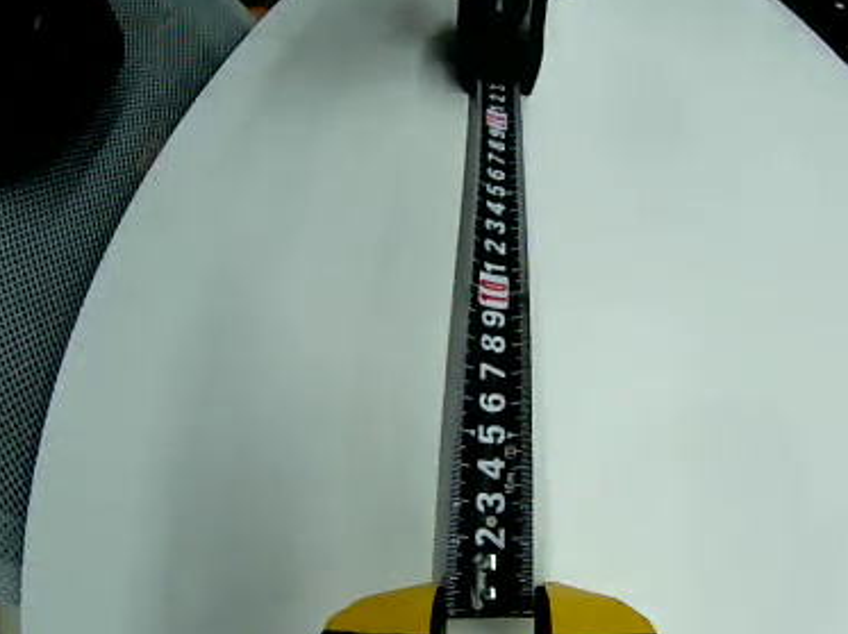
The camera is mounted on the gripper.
**Question:** how wide the tape measure near column 489, row 496 is? I need it in inches. Leave out the unit.
**Answer:** 0.9

